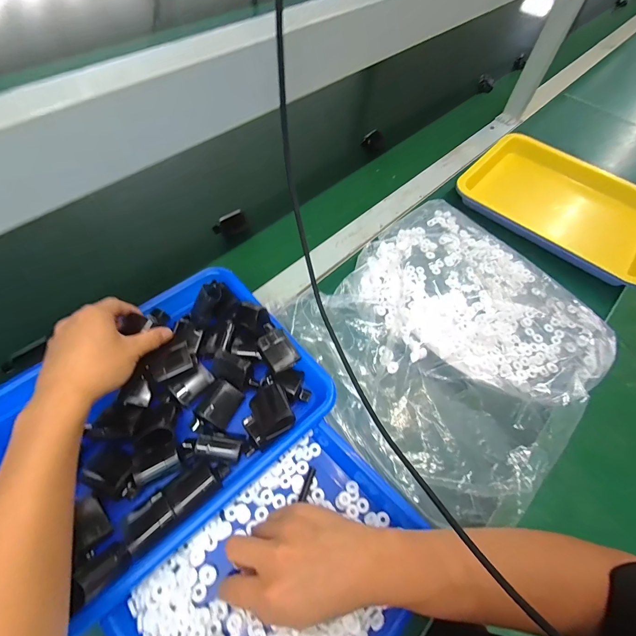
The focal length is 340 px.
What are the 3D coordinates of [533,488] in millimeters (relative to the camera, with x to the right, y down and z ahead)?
(238, 187, 385)

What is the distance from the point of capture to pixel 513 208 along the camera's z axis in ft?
2.61

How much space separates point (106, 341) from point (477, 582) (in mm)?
383

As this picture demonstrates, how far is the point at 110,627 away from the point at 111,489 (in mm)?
104

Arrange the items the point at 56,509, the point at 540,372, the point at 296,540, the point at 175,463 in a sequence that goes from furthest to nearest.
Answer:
1. the point at 540,372
2. the point at 175,463
3. the point at 296,540
4. the point at 56,509

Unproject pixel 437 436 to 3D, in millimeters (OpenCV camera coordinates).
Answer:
(141, 138, 408)

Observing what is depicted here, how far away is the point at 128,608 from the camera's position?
30.8cm

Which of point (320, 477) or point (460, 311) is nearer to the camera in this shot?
point (320, 477)

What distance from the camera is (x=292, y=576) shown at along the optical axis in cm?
27.7

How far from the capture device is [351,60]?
0.79 metres

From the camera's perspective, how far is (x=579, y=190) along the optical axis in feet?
2.22

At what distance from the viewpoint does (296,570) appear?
0.28 metres

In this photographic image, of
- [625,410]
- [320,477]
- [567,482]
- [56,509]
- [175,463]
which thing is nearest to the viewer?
[56,509]

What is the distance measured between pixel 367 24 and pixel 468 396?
2.638 feet

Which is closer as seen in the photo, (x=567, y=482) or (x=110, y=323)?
(x=110, y=323)

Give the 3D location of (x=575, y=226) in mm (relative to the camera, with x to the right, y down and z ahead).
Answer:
(559, -200, 726)

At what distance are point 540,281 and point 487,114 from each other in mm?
524

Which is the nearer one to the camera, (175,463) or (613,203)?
(175,463)

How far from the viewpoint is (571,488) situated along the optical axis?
4.127ft

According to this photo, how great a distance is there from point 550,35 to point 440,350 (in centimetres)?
75.7

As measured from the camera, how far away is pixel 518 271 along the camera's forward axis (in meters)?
0.55

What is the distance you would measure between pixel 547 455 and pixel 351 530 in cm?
24.5

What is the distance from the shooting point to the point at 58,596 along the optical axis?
9.00 inches
